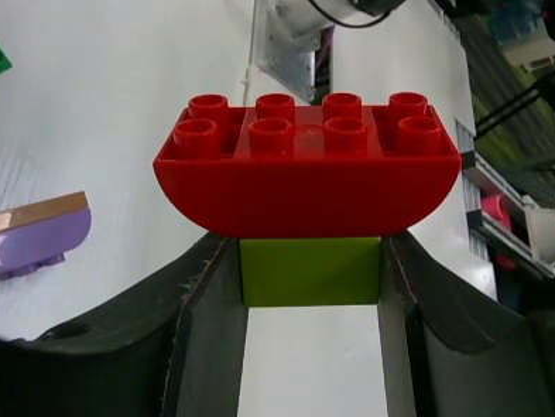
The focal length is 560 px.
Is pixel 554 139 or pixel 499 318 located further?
pixel 554 139

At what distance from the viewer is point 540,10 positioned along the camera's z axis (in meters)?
4.598

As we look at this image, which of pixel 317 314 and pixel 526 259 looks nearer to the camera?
pixel 317 314

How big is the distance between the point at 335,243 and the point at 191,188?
0.034m

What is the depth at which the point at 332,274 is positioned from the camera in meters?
0.130

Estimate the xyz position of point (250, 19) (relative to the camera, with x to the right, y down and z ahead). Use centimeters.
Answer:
(-2.6, -18.3, 52.8)

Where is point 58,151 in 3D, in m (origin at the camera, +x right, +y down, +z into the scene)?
(-0.131, -0.035, 0.346)

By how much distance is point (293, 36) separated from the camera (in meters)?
0.557

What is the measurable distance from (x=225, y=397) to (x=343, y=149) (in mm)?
56

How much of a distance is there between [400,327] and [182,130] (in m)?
0.062

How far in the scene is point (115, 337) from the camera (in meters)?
0.076

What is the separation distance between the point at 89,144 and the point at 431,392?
1.088 ft

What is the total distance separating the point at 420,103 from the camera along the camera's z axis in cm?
12.7

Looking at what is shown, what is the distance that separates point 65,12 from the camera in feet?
1.208

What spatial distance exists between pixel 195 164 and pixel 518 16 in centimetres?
533.3

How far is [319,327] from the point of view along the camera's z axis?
50.3 centimetres

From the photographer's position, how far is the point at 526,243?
106.9 centimetres

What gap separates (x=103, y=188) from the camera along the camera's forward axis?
1.198 feet

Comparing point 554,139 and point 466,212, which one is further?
point 554,139

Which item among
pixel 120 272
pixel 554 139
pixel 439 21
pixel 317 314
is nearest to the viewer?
pixel 120 272

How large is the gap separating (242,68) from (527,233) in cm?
81.9

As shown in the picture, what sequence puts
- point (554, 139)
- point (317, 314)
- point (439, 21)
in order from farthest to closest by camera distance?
point (554, 139) > point (439, 21) > point (317, 314)

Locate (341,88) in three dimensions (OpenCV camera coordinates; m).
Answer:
(0.074, -0.140, 0.633)
